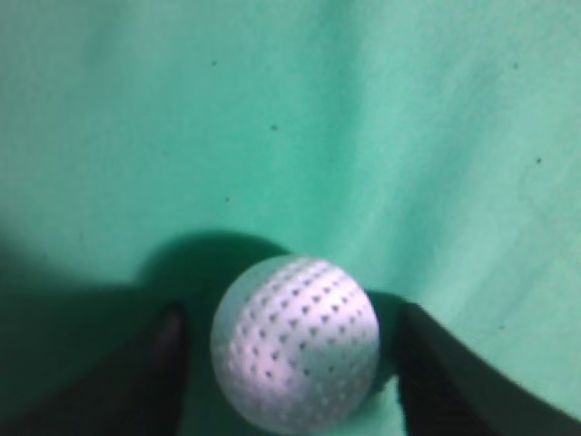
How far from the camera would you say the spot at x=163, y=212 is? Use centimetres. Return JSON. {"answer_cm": 13.3}
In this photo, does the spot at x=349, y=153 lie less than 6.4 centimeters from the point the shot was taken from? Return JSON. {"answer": false}
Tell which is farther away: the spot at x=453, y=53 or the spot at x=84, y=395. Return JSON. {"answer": "spot at x=453, y=53"}
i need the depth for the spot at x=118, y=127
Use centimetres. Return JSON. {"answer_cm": 13.3}
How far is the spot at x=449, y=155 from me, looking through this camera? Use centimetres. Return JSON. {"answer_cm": 13.9}
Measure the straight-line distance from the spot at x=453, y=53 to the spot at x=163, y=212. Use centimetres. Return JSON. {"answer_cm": 9.9}
